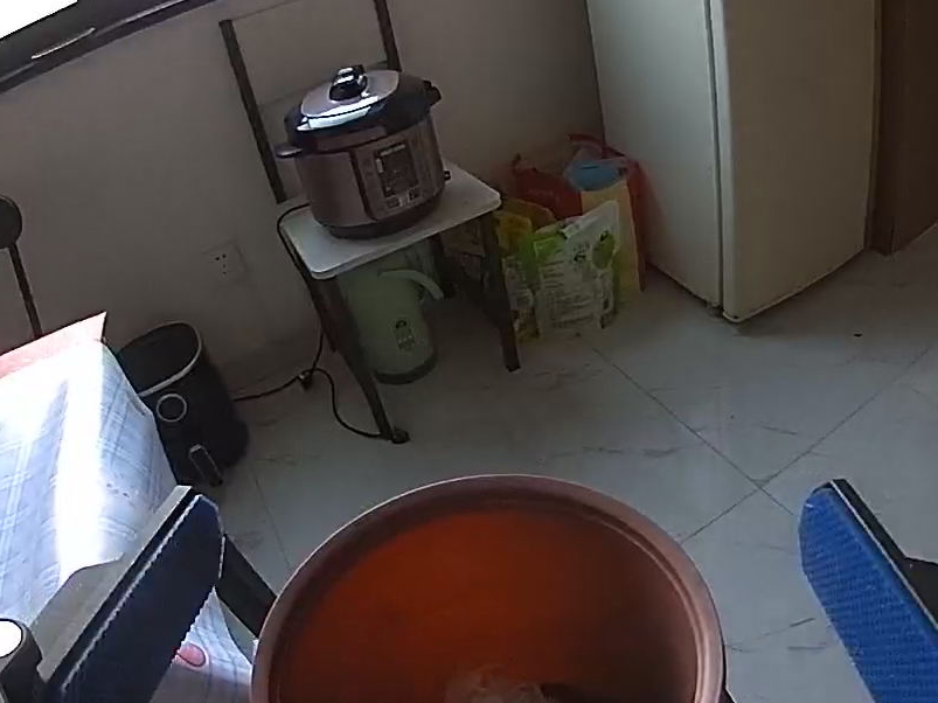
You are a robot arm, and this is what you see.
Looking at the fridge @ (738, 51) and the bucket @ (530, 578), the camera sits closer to the bucket.
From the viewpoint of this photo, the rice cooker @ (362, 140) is 119.3 cm away.
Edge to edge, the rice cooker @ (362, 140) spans 28.4 cm.
